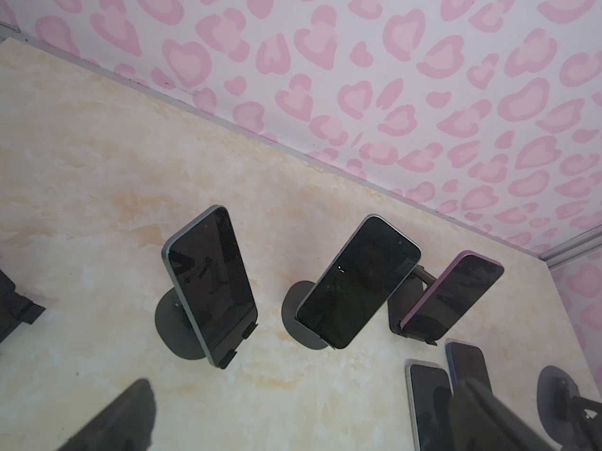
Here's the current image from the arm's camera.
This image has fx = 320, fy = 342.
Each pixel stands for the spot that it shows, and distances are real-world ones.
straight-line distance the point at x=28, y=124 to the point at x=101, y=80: 12.3 centimeters
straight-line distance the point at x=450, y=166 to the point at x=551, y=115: 16.8 centimeters
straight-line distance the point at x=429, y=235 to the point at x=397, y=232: 33.5 centimeters
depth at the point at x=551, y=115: 51.2 centimeters
